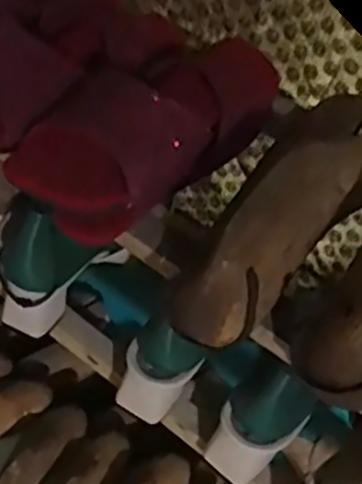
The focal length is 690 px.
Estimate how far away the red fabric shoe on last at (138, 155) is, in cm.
49.1
